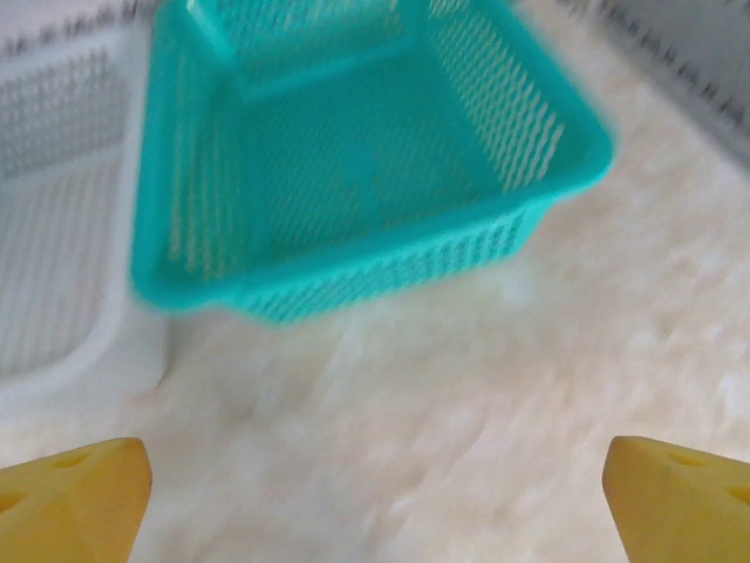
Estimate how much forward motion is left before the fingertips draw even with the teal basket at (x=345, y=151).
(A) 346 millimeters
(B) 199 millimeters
(A)

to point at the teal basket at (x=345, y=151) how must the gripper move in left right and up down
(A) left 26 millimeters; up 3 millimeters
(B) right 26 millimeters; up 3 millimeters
(A)

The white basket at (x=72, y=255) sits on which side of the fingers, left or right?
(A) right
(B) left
(B)

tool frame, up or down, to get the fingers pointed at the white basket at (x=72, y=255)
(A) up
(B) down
(B)

